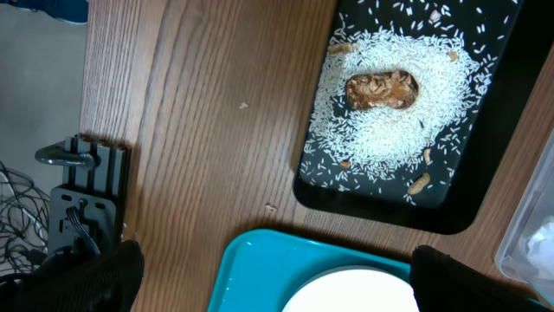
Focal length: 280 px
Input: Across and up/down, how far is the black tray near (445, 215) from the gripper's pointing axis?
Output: right: 18.5 cm and down: 12.1 cm
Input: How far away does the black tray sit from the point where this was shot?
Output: 30.7 cm
